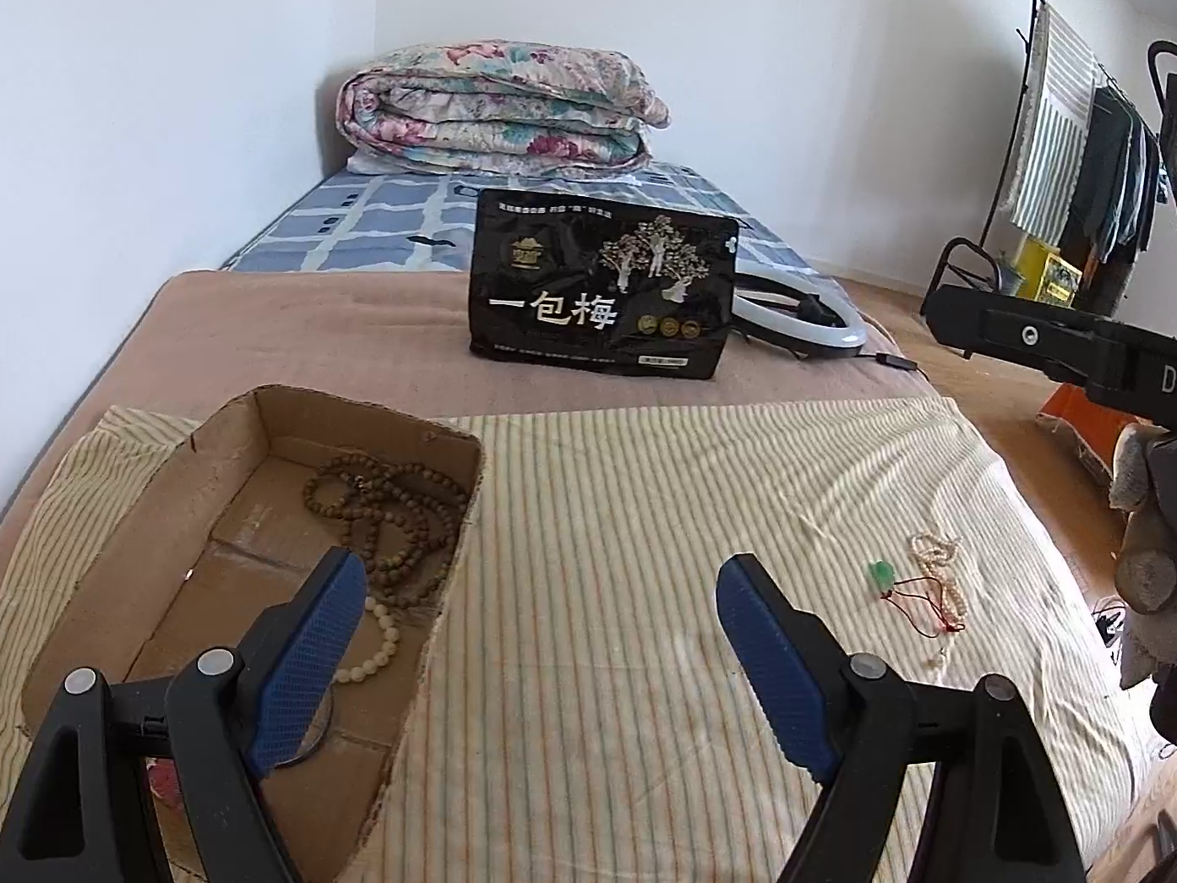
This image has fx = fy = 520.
Is the brown cardboard box at 217,542 to the left or right of the striped cloth at 592,771 in the image?
=> left
Looking at the striped cloth at 592,771, would the black snack bag at 587,283 have to come closer to the camera or go farther from it to end up there?
=> closer
To put the black snack bag at 587,283 where the brown cardboard box at 217,542 is, should it go right or left in the photo?
=> left
In this gripper camera view, is the black snack bag at 587,283 narrow enough to fit between fingers that open to 30 cm?
=> yes
Which direction in the image, down or up, should the striped cloth at 592,771 be moved toward the brown cardboard box at 217,542?
=> up
To get the brown cardboard box at 217,542 over to the black snack bag at 587,283, would it have to move closer to the camera or farther from the camera?
=> farther
With the brown cardboard box at 217,542 as the fixed target, is the black snack bag at 587,283 moved down or up in the image?
=> down
